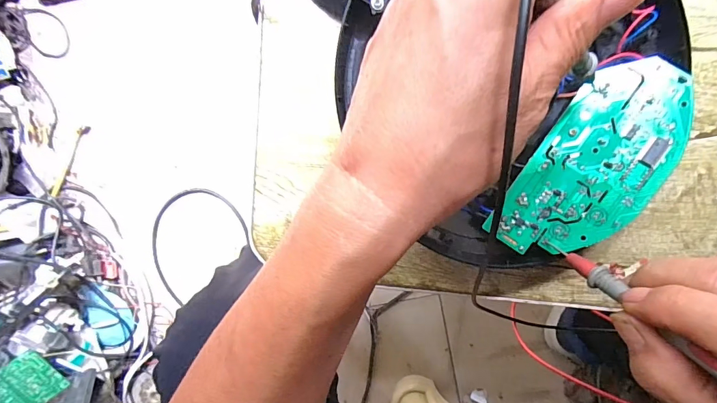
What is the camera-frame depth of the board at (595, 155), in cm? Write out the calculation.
Edge pixels: (662, 58), (522, 254)
Real size across the line of sight ≈ 15.2 cm
Size in the image = √((662 − 522)² + (254 − 58)²) = 241 px
Focal length ≈ 400 px
Depth = focal length × real size ÷ size in the image = 400 × 15.2 ÷ 241 = 25.2 cm
